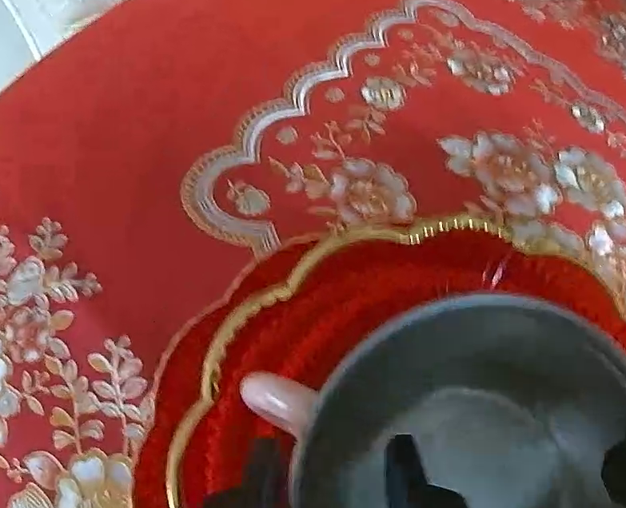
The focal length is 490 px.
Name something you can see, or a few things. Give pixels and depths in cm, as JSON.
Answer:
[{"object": "steel bowl", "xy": [485, 439], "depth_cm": 13.4}, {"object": "small pink handle", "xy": [277, 399], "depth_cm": 11.6}]

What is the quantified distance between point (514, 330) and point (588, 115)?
0.266m

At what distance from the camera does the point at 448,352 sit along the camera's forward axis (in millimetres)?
129

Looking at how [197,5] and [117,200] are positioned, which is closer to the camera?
[117,200]

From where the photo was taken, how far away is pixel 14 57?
136.1cm

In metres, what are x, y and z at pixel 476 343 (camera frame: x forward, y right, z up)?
(0.128, 0.045, -0.024)

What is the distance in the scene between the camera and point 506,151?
281 millimetres

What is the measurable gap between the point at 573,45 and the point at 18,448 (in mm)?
473

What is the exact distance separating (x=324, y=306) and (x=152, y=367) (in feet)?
0.342

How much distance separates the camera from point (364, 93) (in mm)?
292

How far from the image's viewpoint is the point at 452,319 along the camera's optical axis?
0.121 metres

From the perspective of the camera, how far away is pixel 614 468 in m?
0.099

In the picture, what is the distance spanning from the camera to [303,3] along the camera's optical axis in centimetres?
33.3

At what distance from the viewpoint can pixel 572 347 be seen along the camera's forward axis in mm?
118

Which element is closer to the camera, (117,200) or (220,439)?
(220,439)

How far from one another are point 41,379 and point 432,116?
0.259m

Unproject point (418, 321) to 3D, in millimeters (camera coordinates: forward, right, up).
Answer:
(117, 26, -16)
